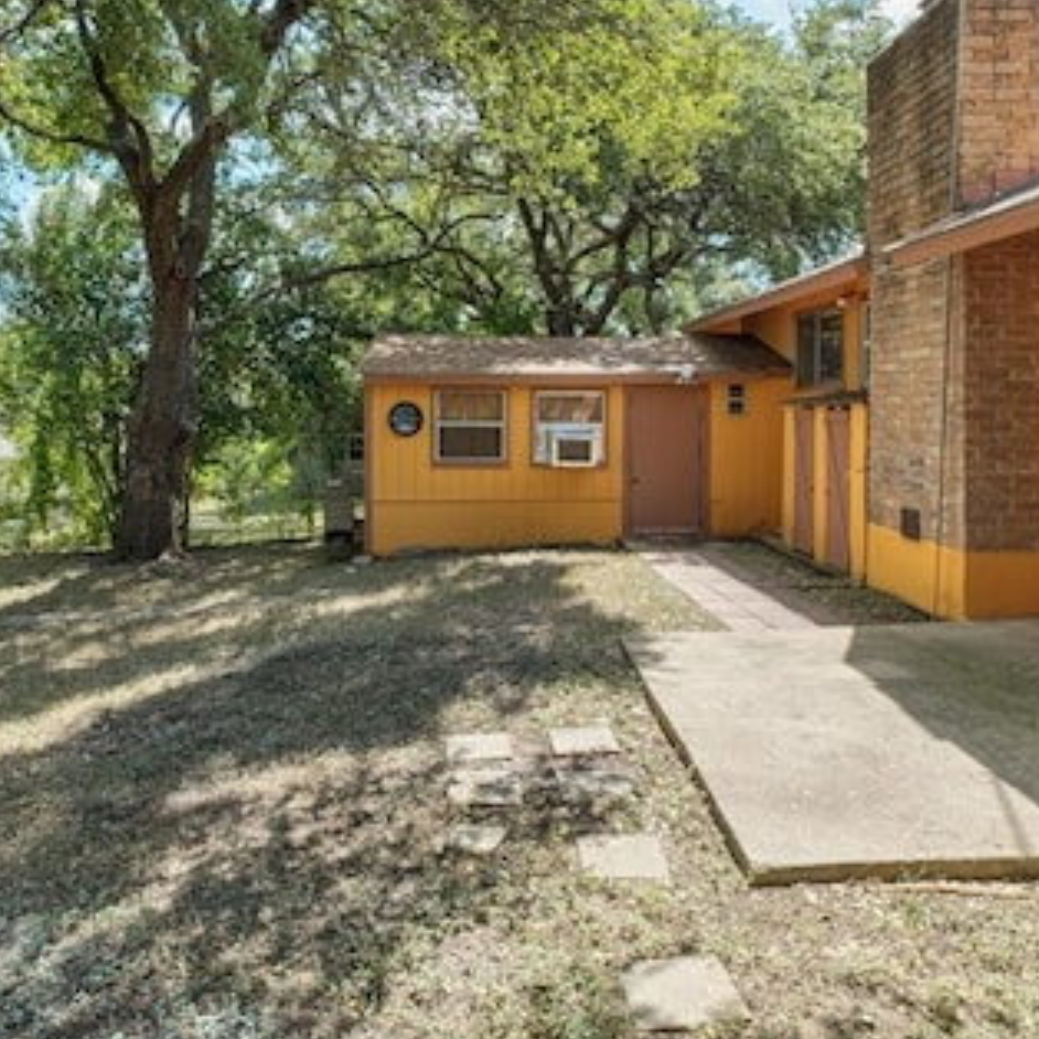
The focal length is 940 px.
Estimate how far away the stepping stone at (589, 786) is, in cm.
372.6
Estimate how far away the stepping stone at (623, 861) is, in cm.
308.2
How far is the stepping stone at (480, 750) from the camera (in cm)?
422.5
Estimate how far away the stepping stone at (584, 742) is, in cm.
419.9
